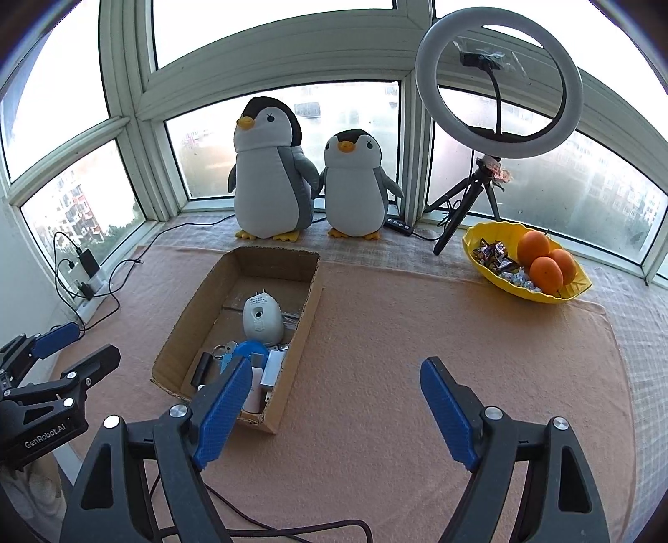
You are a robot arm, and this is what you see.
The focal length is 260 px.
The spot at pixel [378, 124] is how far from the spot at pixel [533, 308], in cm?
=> approx. 46.5 cm
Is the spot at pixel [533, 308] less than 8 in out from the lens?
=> no
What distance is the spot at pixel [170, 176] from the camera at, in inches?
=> approx. 23.5 in
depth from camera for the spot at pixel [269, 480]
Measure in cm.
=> approx. 22.2 cm
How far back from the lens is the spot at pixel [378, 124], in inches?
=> approx. 17.5 in
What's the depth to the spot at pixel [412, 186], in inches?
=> approx. 18.4 in
